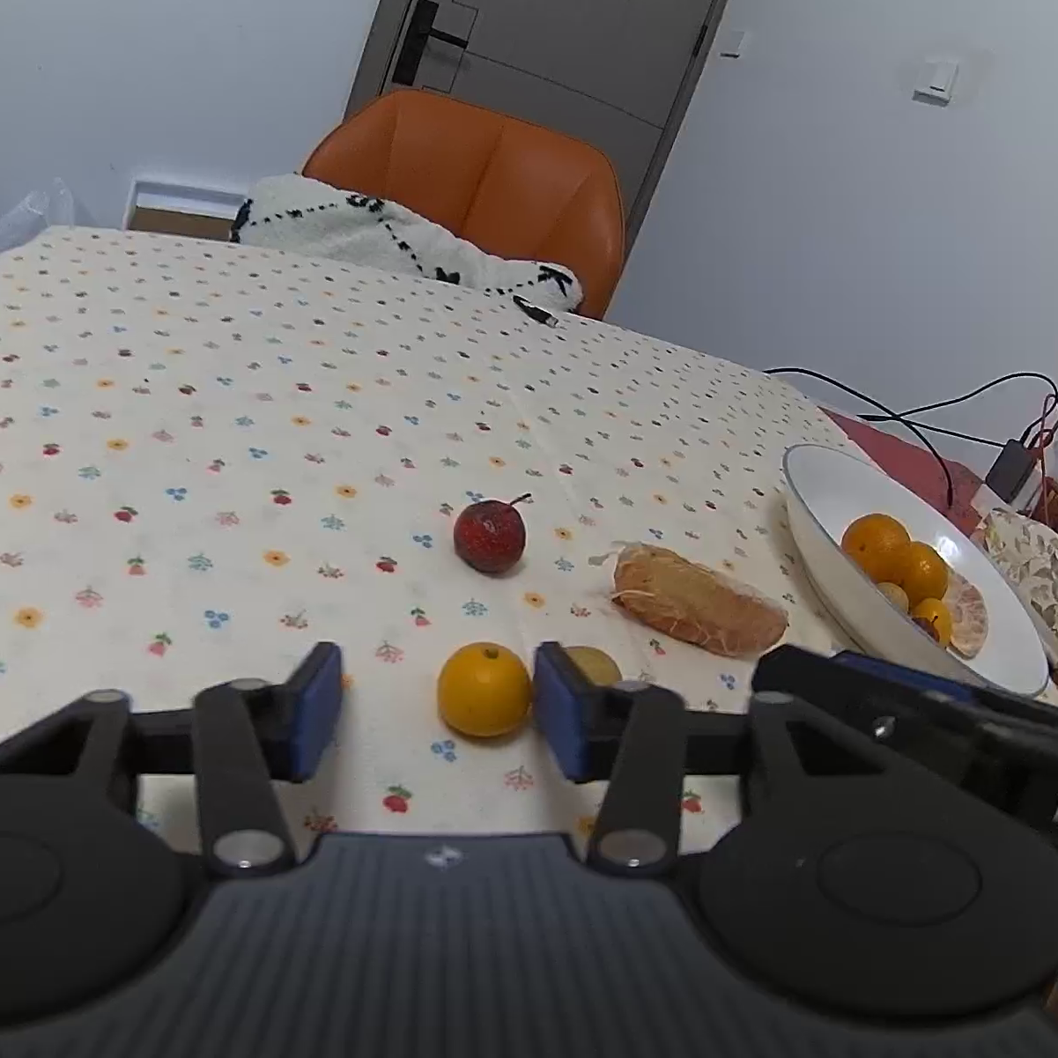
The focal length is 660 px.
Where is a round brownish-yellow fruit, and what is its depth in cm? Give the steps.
Pixel: (484, 685)
Edge pixels: (484, 642), (484, 736)
Span in pixels = 736 − 642 = 94 px
Actual span ≈ 2.5 cm
Distance = focal length × actual span / span in pixels = 660 × 2.5 / 94 = 17.6 cm
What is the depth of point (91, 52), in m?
1.154
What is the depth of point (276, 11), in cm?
122.1
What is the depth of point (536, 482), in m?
0.295
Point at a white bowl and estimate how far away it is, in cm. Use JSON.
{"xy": [832, 487], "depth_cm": 35.5}
